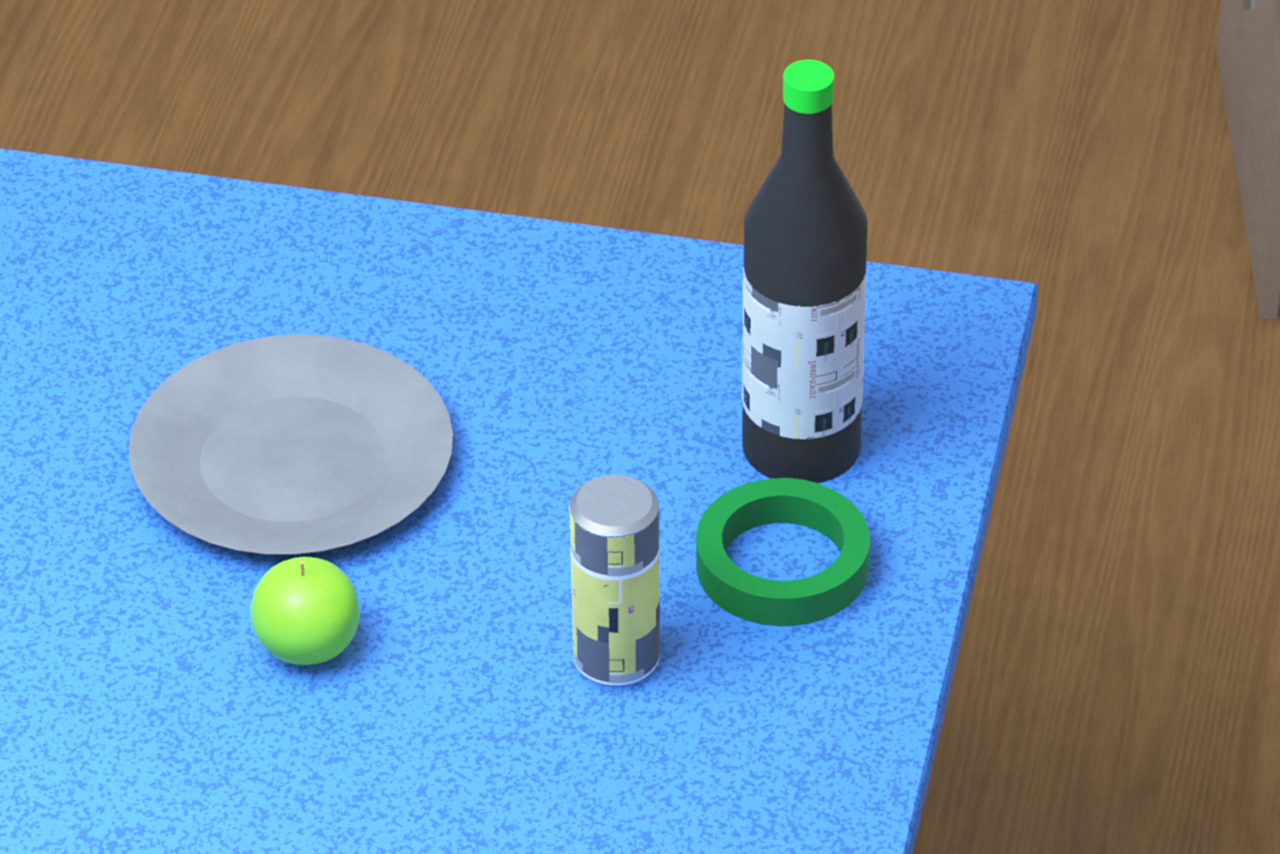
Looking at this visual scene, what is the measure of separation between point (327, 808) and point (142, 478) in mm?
298

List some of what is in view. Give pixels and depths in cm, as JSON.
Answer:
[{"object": "bottle", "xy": [804, 298], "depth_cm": 313.1}, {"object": "can", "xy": [615, 579], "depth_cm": 304.0}]

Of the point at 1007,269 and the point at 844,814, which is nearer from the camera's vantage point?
the point at 844,814

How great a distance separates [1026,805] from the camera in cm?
387.7

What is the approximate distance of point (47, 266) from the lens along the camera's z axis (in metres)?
3.398

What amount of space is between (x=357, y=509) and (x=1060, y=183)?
1.346m

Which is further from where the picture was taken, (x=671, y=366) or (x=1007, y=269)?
(x=1007, y=269)

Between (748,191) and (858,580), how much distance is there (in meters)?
1.294

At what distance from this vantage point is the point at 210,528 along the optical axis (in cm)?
319.0

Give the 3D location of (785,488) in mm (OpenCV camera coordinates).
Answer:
(91, 38, 3200)

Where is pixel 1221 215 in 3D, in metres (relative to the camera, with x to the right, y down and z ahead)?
(0.499, -0.181, 4.384)

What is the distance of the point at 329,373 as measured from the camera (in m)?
3.302

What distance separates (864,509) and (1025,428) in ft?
3.229

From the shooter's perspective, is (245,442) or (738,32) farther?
(738,32)

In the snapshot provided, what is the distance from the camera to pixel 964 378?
10.860 ft

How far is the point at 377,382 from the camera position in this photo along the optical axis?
3.293 metres

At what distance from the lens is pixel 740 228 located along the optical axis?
4.376 metres

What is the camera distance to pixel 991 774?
3901 mm
